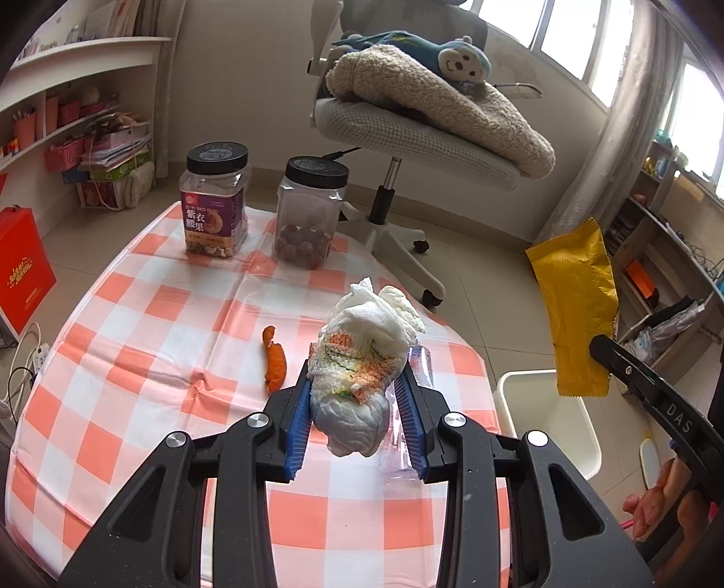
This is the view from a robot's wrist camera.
> Work out how far the spot at pixel <207, 336> is from the camera's viewpoint. Report lengths in m.
~0.307 m
> Which one is closer to the lens, the spot at pixel <141, 381> or the spot at pixel <535, 198>, in this image?
the spot at pixel <141, 381>
> Along the viewing direction, how far away is the spot at pixel <291, 436> (m)?
~0.071 m
> I want to know how far the spot at pixel <388, 218> is from the camera. Report lengths in m.
~1.255 m
> Say the depth of the spot at pixel <237, 429>. Report lengths in m.
~0.069 m
> What's the z-distance of the spot at pixel <443, 345> from the camera (m)?
~0.398 m
> What's the straight distance from the spot at pixel <535, 198> over to the spot at pixel <388, 218> (m)?
~0.834 m
